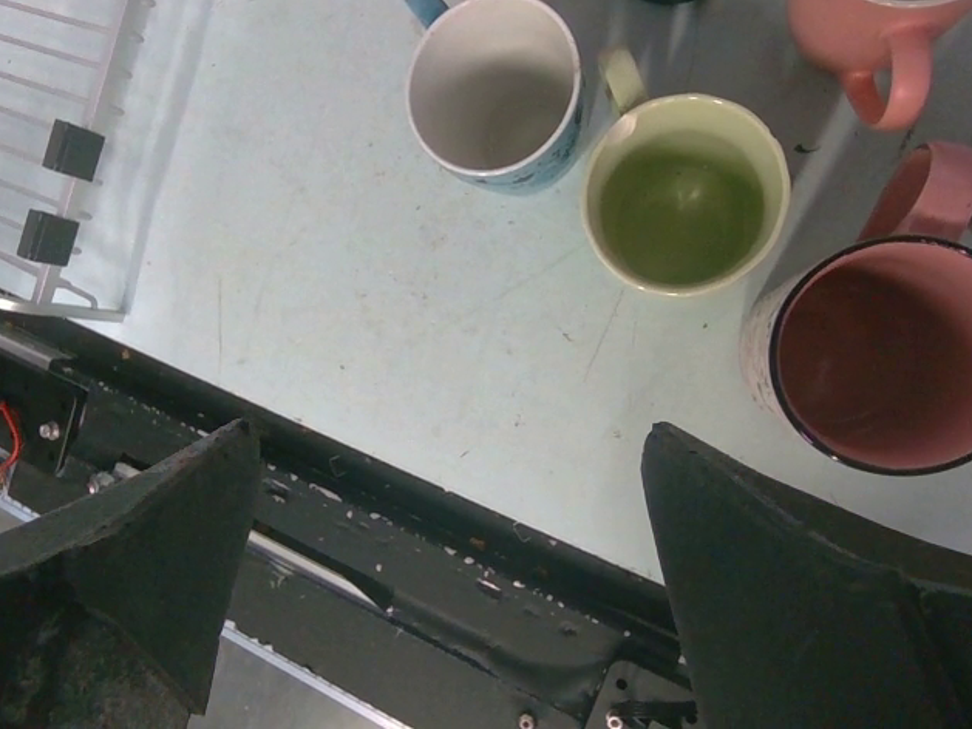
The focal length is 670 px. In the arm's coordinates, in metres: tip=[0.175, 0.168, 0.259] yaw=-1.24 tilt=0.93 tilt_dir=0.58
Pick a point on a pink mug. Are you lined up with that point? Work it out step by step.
Pink mug: pixel (890, 343)
Going straight down, the gripper lands at: (591, 386)
Gap right in the picture ≈ 0.152 m
Gap up in the picture ≈ 0.024 m
Picture right, in the arm's axes = (cos(yaw), sin(yaw)) = (cos(-1.24), sin(-1.24)) = (0.325, -0.946)
Picture up, in the arm's axes = (-sin(yaw), cos(yaw)) = (0.946, 0.325)
Move = gap right × picture right + gap up × picture up = 0.152 × (0.325, -0.946) + 0.024 × (0.946, 0.325) = (0.072, -0.136) m
New position = tip + move = (0.175, 0.168) + (0.072, -0.136) = (0.247, 0.032) m
Length of the move = √(0.072² + (-0.136)²) = 0.154 m
Lined up (within 0.02 m)? 0.154 ≥ 0.02, so no
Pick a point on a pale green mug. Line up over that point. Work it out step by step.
Pale green mug: pixel (689, 187)
Going straight down, the gripper lands at: (591, 386)
Gap right in the picture ≈ 0.055 m
Gap up in the picture ≈ 0.110 m
Picture right, in the arm's axes = (cos(yaw), sin(yaw)) = (cos(-1.24), sin(-1.24)) = (0.325, -0.946)
Picture up, in the arm's axes = (-sin(yaw), cos(yaw)) = (0.946, 0.325)
Move = gap right × picture right + gap up × picture up = 0.055 × (0.325, -0.946) + 0.110 × (0.946, 0.325) = (0.122, -0.016) m
New position = tip + move = (0.175, 0.168) + (0.122, -0.016) = (0.297, 0.152) m
Length of the move = √(0.122² + (-0.016)²) = 0.123 m
Lined up before moving (within 0.02 m)? 0.123 ≥ 0.02, so no
